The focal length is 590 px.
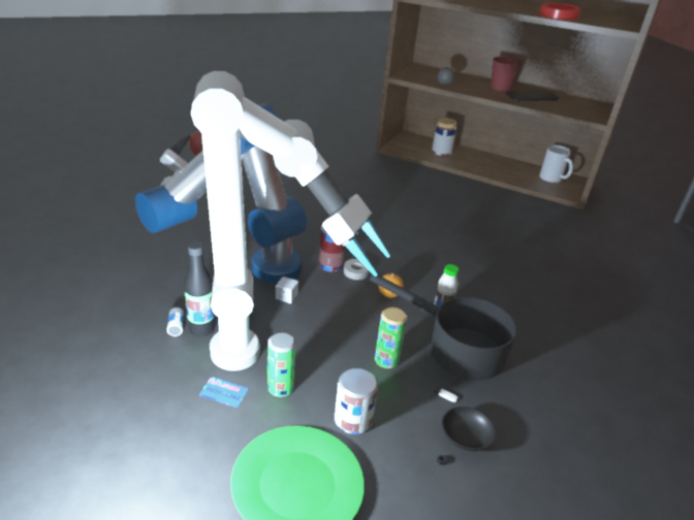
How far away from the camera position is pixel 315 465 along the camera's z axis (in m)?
1.073

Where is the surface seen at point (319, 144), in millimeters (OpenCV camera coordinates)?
(-104, -434, 2224)

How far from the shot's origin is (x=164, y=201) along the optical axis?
135.0cm

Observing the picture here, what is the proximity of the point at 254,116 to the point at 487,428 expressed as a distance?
736 millimetres

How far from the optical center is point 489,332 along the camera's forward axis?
4.590 feet

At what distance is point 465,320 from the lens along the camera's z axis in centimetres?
140.8

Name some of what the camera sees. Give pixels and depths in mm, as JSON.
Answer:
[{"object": "pot", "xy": [466, 328], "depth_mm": 1421}, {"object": "bottle", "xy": [447, 285], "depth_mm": 1396}, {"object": "bowl", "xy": [468, 428], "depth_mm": 1177}]

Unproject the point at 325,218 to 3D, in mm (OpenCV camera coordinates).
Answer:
(-65, -127, 1793)

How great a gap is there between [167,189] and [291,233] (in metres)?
0.317

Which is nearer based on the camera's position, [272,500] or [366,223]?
[272,500]

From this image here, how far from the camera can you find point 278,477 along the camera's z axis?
3.430 ft

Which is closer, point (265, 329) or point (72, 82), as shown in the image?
point (265, 329)

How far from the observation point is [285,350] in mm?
1128

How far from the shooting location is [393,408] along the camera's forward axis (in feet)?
3.961

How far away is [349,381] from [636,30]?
1.293 metres

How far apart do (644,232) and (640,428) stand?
2.723 feet

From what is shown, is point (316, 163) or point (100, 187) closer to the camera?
point (316, 163)

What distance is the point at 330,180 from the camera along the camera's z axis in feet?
3.775
